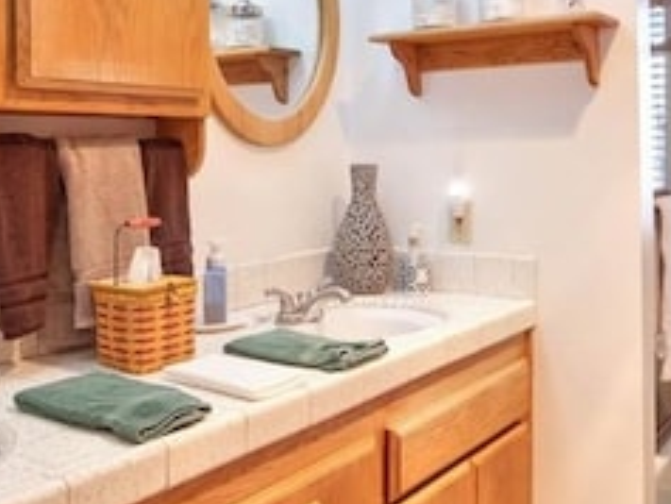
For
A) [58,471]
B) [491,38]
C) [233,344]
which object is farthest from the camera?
[491,38]

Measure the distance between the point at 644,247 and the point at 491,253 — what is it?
15.9 inches

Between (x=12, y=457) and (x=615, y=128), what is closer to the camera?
(x=12, y=457)

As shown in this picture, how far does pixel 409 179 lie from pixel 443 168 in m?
0.12

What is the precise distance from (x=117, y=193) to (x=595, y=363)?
125cm

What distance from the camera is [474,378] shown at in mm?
1989

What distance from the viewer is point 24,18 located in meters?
1.40

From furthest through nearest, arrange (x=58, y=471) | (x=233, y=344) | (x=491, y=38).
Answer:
(x=491, y=38), (x=233, y=344), (x=58, y=471)

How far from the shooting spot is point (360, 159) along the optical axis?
2.48 m

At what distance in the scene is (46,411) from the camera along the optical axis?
52.3 inches

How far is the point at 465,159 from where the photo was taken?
90.1 inches

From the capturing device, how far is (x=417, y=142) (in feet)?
7.76

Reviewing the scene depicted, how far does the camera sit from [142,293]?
1.59 meters

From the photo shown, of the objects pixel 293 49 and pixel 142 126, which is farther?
pixel 293 49

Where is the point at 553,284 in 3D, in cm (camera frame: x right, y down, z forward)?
(57, 7, 218)

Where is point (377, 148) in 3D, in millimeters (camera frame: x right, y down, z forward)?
(129, -315, 2441)

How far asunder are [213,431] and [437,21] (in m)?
1.35

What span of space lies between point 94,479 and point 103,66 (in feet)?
2.51

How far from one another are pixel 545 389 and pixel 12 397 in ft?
4.44

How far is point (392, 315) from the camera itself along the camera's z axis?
215 centimetres

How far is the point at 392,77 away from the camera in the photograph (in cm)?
239

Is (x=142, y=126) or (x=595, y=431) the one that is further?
(x=595, y=431)

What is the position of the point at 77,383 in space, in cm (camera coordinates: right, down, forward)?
(-42, 20, 142)
